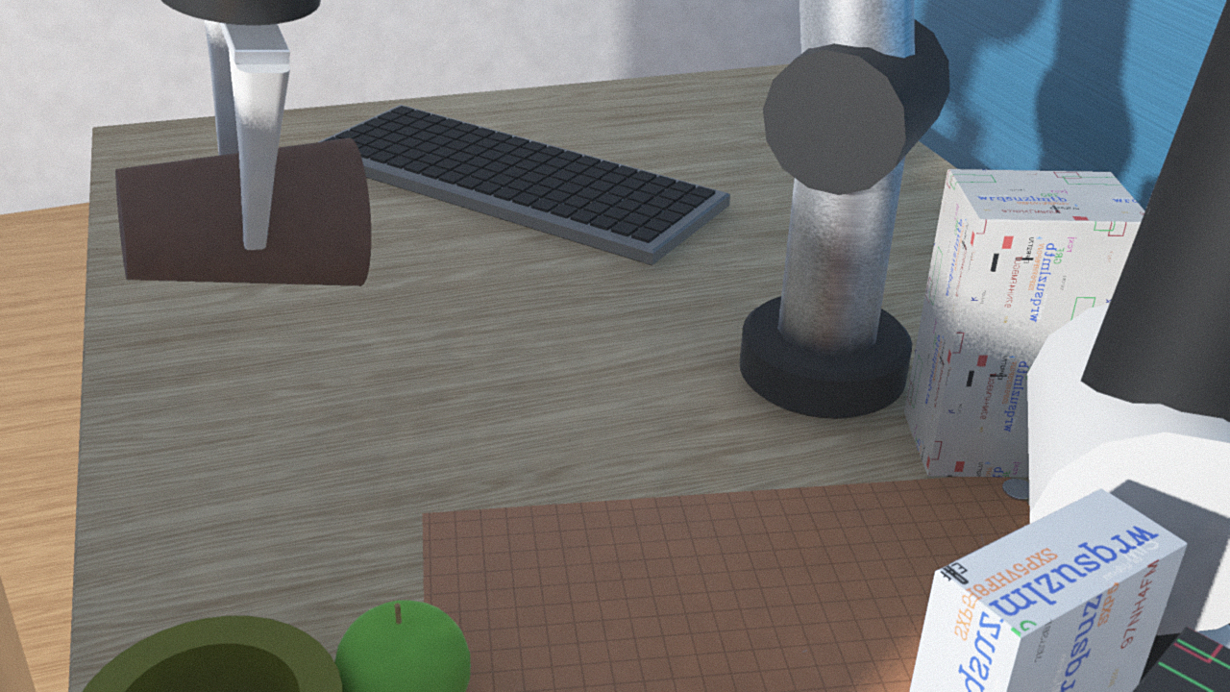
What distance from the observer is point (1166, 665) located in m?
0.344

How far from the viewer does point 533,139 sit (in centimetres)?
117.3

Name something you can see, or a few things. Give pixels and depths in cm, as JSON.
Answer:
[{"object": "keyboard", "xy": [533, 183], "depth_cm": 105.1}, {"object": "coin", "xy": [1017, 489], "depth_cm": 73.3}]

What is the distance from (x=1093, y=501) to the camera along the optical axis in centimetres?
45.7

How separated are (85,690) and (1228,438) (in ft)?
1.545

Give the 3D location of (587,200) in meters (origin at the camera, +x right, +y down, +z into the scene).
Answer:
(-0.022, -0.119, 1.022)

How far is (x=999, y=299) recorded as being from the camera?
2.234ft

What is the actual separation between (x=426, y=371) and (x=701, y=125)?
498 mm

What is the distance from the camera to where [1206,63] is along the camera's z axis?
17.76 inches

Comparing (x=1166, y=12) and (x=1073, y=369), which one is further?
(x=1166, y=12)

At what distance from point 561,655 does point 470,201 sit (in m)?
0.509

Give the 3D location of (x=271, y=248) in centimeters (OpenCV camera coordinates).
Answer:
(-16.1, -4.6, 58.5)

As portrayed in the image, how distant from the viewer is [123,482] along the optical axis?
0.720 metres

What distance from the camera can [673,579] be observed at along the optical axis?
663 mm

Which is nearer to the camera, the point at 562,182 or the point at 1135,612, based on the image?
the point at 1135,612

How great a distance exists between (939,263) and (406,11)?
261.4 cm

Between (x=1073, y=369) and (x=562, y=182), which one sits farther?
(x=562, y=182)

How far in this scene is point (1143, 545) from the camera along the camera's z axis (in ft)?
1.433
